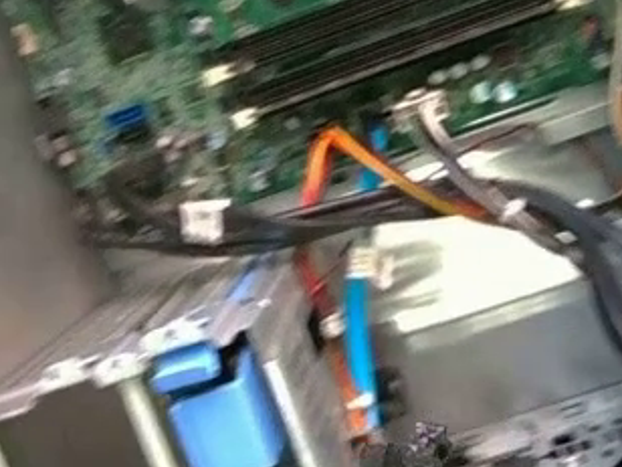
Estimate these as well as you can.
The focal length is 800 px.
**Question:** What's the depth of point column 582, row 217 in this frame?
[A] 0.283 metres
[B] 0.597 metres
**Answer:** A

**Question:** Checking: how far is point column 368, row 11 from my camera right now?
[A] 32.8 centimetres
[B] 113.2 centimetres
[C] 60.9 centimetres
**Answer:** A

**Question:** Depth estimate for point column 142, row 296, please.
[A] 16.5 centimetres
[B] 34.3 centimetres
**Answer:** B

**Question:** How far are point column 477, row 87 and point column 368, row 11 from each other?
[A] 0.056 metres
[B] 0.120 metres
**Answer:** A

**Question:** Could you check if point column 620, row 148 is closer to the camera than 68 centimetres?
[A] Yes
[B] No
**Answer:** A

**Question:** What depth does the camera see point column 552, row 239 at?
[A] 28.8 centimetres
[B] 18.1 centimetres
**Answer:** A

